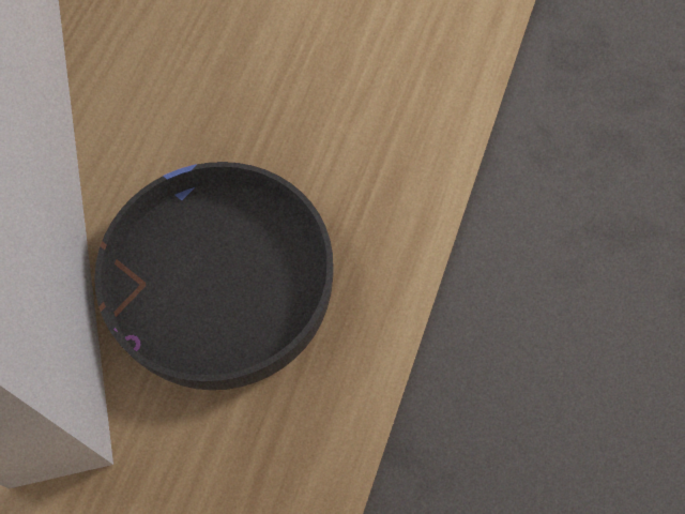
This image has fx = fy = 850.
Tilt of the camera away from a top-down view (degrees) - 24°
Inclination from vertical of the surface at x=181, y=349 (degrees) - 90°
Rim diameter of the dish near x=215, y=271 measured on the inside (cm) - 7 centimeters
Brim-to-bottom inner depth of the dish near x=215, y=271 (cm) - 1 centimeter
